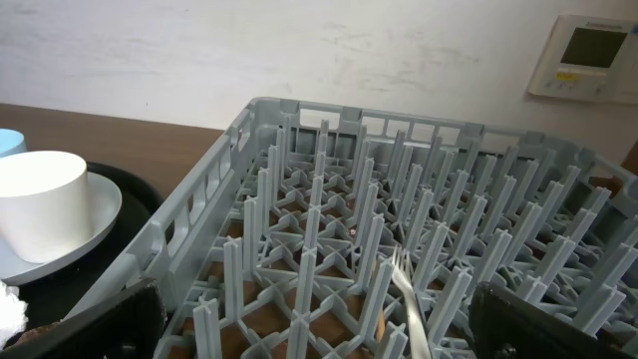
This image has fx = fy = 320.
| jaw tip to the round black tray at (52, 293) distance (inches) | 12 |
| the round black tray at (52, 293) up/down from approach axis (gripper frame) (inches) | down 5 |
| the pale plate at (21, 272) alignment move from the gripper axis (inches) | left 9, then down 4 |
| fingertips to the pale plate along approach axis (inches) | 5 |
